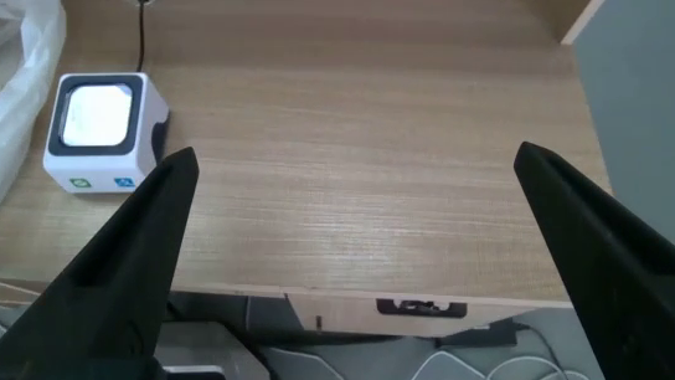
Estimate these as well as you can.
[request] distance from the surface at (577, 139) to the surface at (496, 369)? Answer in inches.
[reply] 31.9 inches.
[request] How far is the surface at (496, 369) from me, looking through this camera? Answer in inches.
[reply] 42.3 inches.
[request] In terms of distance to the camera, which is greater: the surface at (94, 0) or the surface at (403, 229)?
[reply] The surface at (94, 0).
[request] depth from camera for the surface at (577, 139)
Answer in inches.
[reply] 18.6 inches.
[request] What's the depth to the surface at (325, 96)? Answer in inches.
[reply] 18.7 inches.
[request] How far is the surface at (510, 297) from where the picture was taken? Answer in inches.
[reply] 15.6 inches.
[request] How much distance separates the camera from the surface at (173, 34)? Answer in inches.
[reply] 19.9 inches.
